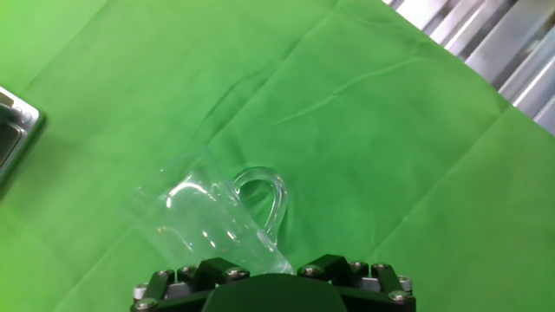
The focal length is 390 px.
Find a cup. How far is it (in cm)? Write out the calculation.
Location: (192, 217)
Edge pixels: (129, 201), (282, 216)
Size in pixels = √((282 - 129)² + (216 - 201)²) = 154 px
Actual size ≈ 14.7 cm
Depth = focal length × actual size / size in pixels = 390 × 14.7 / 154 = 37.2 cm
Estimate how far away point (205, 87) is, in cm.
37.9
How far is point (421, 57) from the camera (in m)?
0.361
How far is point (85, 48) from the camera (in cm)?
39.5
